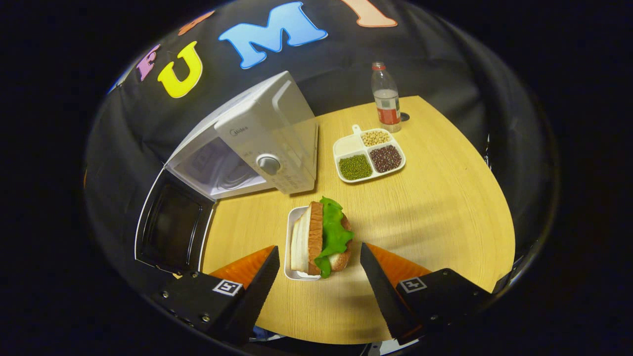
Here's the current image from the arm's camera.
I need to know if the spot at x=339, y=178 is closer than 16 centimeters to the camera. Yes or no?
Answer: no
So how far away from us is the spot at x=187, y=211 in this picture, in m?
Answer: 0.368
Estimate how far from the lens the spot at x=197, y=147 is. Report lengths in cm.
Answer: 26.0
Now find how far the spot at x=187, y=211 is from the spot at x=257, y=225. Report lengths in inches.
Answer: 10.3
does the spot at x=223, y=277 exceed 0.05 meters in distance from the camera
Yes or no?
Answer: yes
